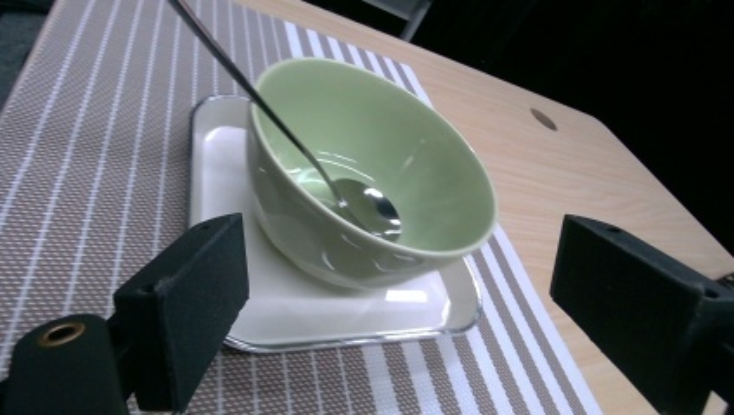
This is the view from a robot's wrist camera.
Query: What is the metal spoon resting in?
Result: The spoon is resting in the green bowl.
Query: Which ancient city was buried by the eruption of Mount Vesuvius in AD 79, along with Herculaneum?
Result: Pompeii
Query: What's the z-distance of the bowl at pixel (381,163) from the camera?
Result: approximately 22.7 centimetres
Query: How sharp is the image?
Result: Slightly soft and grainy
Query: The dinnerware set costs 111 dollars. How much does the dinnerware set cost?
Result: 111 dollars
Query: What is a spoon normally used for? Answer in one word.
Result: Eating
